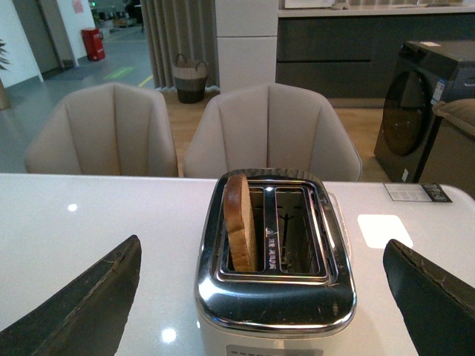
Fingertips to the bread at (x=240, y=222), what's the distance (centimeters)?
Around 19.7 cm

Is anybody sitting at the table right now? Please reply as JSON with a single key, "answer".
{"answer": "no"}

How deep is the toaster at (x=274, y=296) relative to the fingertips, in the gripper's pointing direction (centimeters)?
Around 9.8 cm

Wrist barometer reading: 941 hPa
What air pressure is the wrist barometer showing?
941 hPa

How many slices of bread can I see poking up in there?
One slice

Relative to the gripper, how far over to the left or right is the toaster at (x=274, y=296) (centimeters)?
Right by 2.5 cm

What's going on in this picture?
A shiny toaster with a slice of bread in one side sits on a white table between two dark gripper fingers, with light-coloured chairs, cabinets and a dark front-loading machine behind it.

